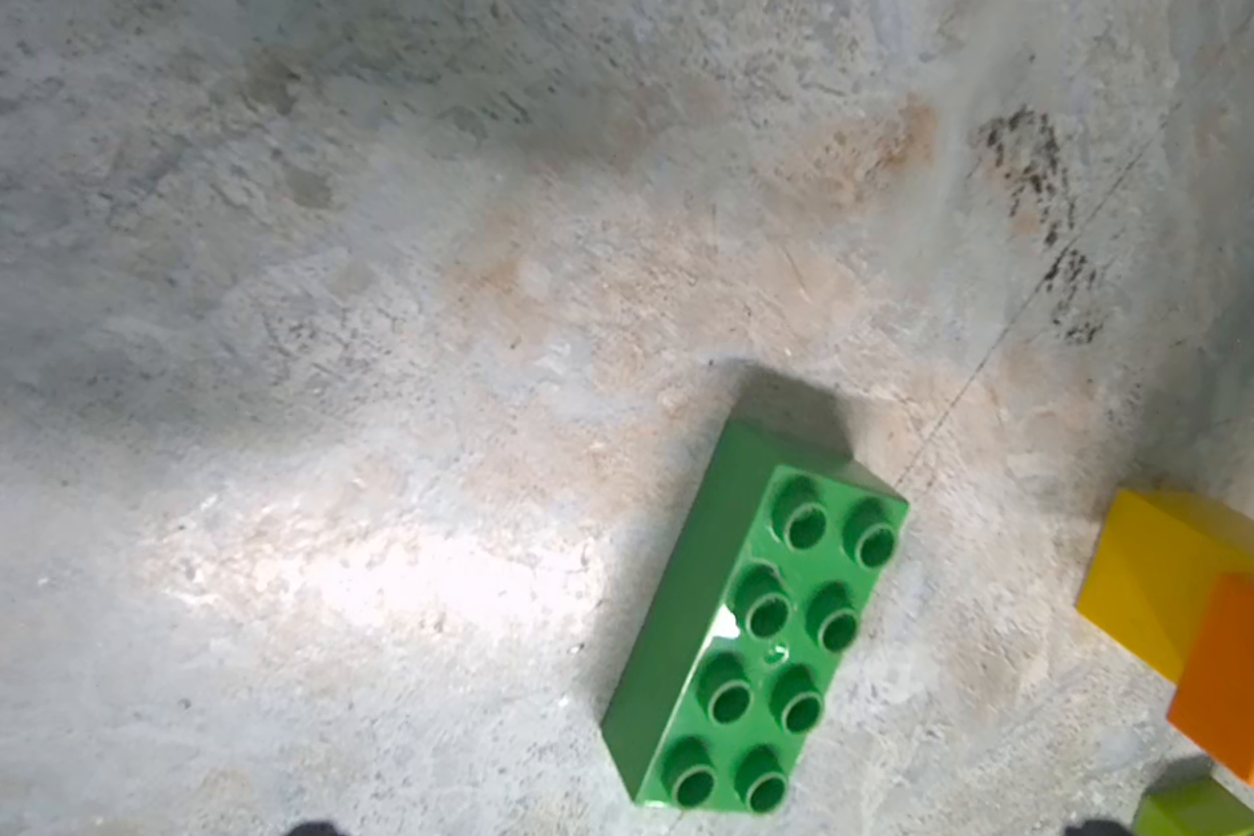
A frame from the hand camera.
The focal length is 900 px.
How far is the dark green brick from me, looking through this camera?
About 6.2 inches.
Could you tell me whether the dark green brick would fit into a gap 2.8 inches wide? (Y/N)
Y
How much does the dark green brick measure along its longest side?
Around 2.6 inches, longest side.
